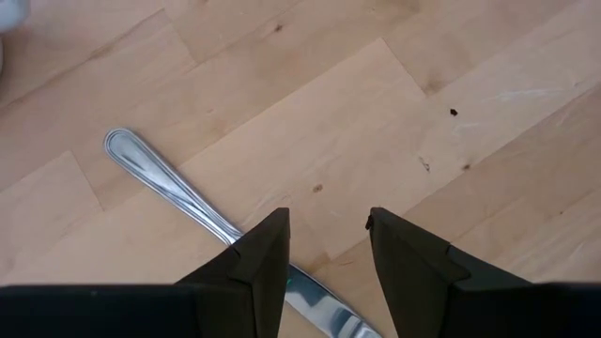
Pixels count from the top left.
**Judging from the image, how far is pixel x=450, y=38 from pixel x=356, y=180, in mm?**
103mm

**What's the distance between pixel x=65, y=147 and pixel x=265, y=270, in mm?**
183mm

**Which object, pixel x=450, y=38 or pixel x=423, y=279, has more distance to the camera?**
pixel x=450, y=38

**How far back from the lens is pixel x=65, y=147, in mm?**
184mm

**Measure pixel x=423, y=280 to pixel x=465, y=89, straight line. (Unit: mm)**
144mm

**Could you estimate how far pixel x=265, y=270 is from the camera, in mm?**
69mm

